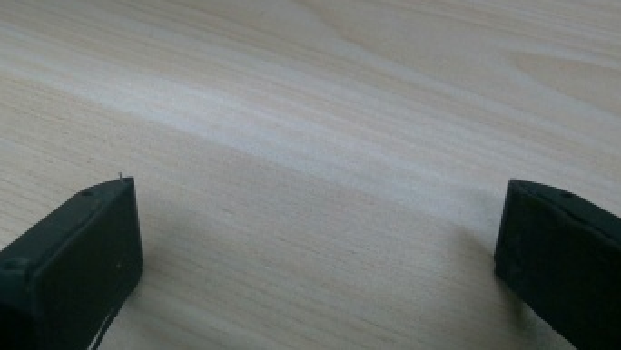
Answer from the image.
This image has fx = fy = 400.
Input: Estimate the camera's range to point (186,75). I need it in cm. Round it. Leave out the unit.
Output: 13
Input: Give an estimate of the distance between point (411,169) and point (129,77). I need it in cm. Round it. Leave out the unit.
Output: 9
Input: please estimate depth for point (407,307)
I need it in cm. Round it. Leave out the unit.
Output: 10
